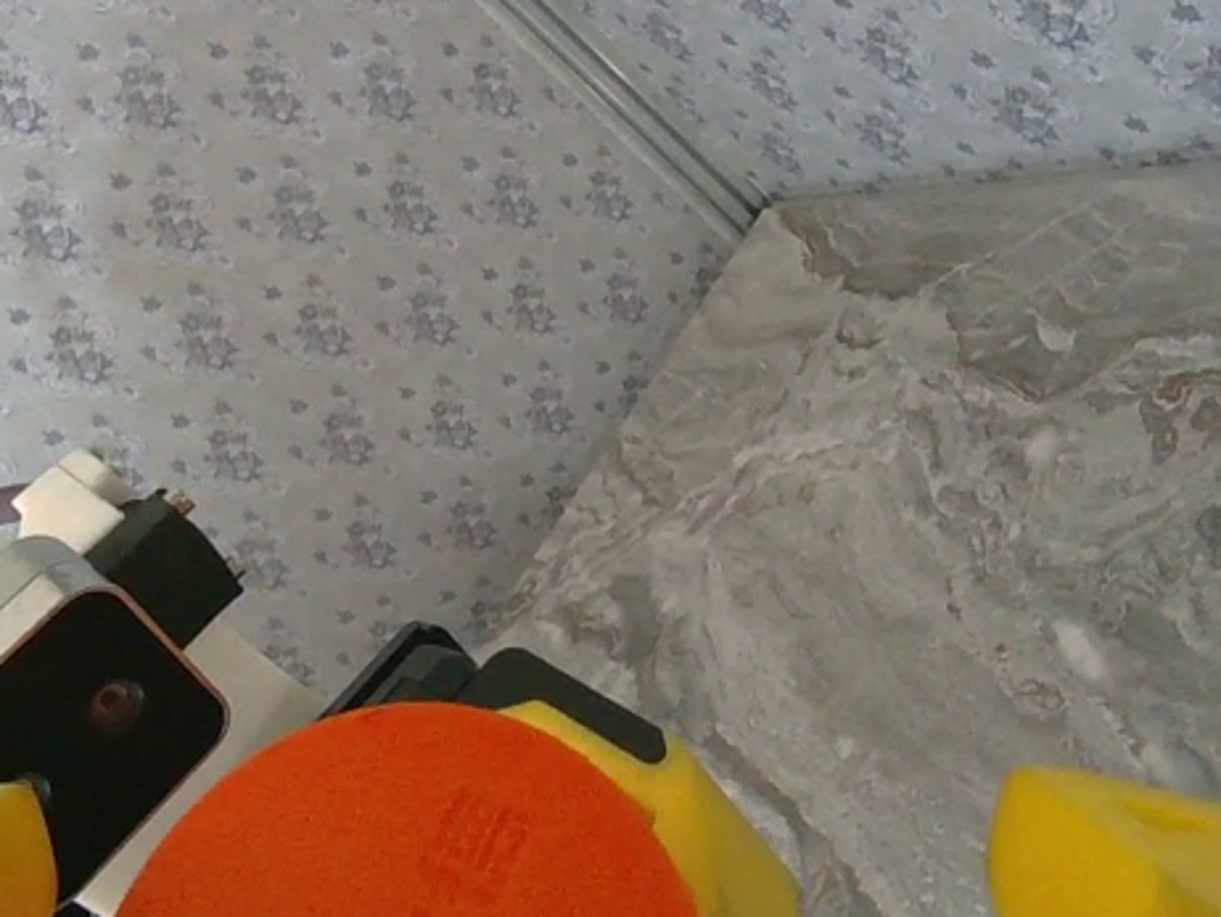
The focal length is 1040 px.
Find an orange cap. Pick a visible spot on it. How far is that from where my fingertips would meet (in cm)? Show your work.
Where the fingertips would meet: pixel (520, 825), depth ≈ 9.3 cm
Orange cap: pixel (418, 883), depth ≈ 7.9 cm
Ahead = object depth - fingertip depth = 7.9 - 9.3 = -1.4 cm
Right of the fingertips ≈ -0.8 cm
Down from the fingertips ≈ -0.1 cm
Total distance = sqrt(ahead^2 + right^2 + down^2) = sqrt((-1.4)^2 + (-0.8)^2 + (-0.1)^2) = 1.6 cm
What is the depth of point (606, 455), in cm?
81.5
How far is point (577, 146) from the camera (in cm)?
84.3
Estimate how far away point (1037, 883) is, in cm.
8.6
